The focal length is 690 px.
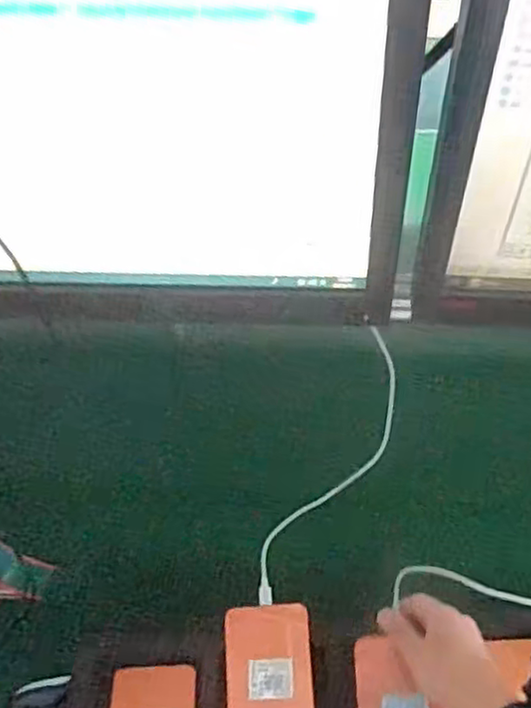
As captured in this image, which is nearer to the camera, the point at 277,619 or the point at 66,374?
the point at 277,619

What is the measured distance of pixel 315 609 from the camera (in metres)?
0.620

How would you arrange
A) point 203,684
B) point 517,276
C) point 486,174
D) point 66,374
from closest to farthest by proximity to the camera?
point 486,174 < point 517,276 < point 203,684 < point 66,374

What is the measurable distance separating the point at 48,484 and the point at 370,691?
15.92 inches

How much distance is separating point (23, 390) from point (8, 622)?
26.6cm

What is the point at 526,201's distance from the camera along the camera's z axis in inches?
14.29

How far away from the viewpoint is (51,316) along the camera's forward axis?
68.4 cm

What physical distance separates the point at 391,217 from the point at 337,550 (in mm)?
362

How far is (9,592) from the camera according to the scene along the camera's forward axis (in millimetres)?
749

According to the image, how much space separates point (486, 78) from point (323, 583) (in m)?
0.457

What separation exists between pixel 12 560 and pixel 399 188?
1.938ft

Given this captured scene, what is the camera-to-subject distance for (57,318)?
0.689 m

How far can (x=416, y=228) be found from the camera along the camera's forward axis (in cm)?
39.4

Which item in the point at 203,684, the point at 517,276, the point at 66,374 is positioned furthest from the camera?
the point at 66,374

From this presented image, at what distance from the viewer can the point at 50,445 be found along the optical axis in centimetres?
73.4

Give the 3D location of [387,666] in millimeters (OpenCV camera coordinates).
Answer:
(101, 263, 539)

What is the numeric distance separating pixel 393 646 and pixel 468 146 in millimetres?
396

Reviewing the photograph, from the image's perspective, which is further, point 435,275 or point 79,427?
point 79,427

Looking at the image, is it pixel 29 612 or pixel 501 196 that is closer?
pixel 501 196

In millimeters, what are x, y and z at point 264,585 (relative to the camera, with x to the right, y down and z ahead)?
(-2, 222, 635)

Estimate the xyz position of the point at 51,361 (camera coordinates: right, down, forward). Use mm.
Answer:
(-207, 12, 707)

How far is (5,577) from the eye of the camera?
737 millimetres

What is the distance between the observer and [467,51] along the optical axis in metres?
0.313
